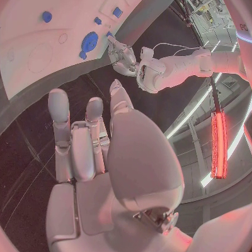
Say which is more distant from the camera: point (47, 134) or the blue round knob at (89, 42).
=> point (47, 134)
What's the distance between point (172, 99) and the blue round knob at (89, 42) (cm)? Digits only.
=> 128.9
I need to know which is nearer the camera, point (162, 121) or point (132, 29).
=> point (132, 29)
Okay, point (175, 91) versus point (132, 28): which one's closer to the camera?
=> point (132, 28)
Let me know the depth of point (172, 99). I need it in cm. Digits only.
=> 117.7
